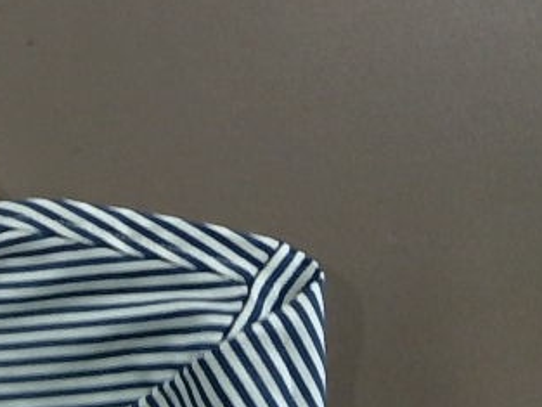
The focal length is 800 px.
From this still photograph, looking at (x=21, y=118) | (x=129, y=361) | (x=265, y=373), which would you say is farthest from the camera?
(x=21, y=118)

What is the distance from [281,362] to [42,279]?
0.097 meters

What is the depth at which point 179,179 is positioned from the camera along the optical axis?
0.993 feet

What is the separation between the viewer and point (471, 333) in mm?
282

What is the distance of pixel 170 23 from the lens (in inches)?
12.23

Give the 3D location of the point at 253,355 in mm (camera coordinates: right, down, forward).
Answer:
(-6, 51, 275)

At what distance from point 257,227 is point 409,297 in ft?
0.191

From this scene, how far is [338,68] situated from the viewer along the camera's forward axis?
0.982ft

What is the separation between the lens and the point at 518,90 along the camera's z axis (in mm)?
290

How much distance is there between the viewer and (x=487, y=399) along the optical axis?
27.9 cm

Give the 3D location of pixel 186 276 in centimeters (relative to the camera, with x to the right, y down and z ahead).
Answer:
(-3.1, 2.6, 29.1)

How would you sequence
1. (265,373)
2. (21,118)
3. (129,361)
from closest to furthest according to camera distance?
(265,373)
(129,361)
(21,118)

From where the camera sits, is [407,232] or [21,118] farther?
[21,118]

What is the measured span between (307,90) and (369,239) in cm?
5.9

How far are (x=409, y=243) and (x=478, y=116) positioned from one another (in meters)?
0.051

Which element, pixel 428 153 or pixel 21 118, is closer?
pixel 428 153

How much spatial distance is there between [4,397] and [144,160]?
0.105 metres

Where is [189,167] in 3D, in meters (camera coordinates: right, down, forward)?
(-0.031, -0.014, 0.303)

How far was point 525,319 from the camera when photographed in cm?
28.1

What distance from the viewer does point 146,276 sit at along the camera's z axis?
29.5cm

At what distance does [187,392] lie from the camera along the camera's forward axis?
278mm

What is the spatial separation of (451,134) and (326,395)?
10.1 centimetres

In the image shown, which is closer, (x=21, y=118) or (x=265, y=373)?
(x=265, y=373)
